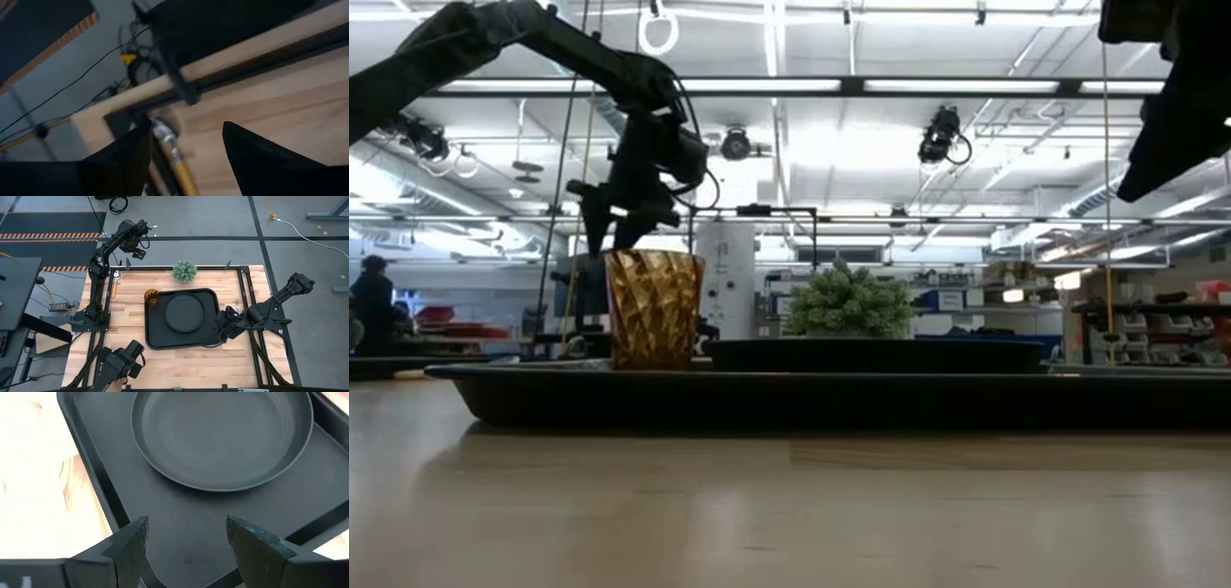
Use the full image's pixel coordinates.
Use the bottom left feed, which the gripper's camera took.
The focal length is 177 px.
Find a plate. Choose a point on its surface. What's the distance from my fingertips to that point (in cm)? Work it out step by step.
Where the fingertips would meet: pixel (190, 521), depth ≈ 10.9 cm
Plate: pixel (221, 438), depth ≈ 27.9 cm
Ahead = object depth - fingertip depth = 27.9 - 10.9 = 17.0 cm
Right of the fingertips ≈ 6.6 cm
Down from the fingertips ≈ -10.3 cm
Distance = sqrt(ahead^2 + right^2 + down^2) = sqrt(17.0^2 + 6.6^2 + (-10.3)^2) = 20.9 cm
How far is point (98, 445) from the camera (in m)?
0.295
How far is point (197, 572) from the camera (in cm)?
22.0
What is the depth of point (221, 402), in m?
0.300
